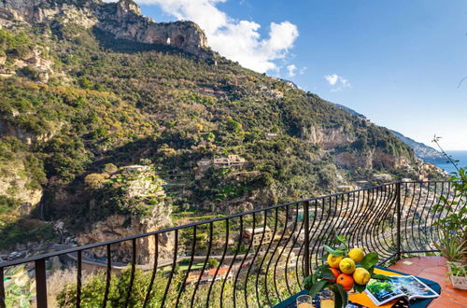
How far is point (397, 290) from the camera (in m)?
1.07
